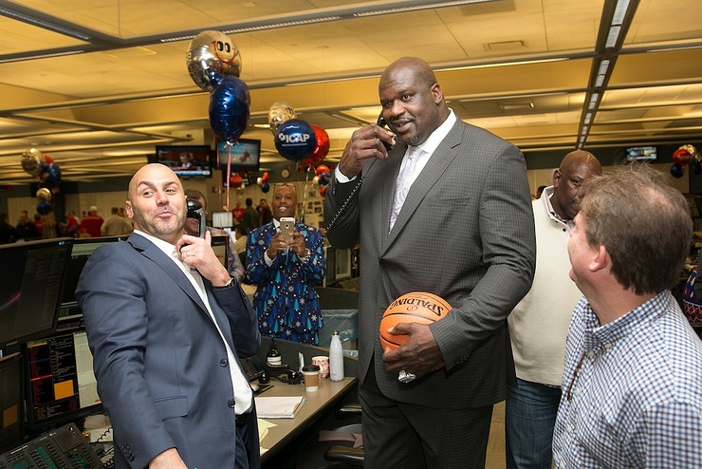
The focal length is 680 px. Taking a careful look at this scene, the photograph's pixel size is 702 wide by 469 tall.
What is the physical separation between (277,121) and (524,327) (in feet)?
20.3

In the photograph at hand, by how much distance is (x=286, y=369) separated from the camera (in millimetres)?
3723

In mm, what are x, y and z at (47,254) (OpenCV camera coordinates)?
(-1019, 69, 2281)

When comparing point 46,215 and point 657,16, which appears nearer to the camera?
point 657,16

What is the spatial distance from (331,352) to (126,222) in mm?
12320

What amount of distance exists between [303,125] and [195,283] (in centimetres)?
527

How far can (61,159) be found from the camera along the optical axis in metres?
19.6

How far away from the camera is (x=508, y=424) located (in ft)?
10.1

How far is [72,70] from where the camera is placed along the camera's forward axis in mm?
9875

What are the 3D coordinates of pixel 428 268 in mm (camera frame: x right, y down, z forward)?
(241, 105, 2115)

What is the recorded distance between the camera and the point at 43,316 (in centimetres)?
231

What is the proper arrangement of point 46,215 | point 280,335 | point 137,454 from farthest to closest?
point 46,215 > point 280,335 > point 137,454

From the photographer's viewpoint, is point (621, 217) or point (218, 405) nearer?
point (621, 217)

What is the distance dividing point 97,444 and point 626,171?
219 centimetres

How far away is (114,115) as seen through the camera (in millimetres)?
13312

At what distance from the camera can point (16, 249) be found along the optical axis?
7.04 feet

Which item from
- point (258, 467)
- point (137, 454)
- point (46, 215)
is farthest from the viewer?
point (46, 215)

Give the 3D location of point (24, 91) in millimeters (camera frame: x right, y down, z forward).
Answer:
(-5415, -2366, 11242)

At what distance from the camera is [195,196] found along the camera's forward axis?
4.50 m

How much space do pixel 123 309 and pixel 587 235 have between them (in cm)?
127

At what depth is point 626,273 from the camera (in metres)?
1.36

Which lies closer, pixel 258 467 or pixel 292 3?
pixel 258 467

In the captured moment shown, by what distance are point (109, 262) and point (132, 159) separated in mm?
20773
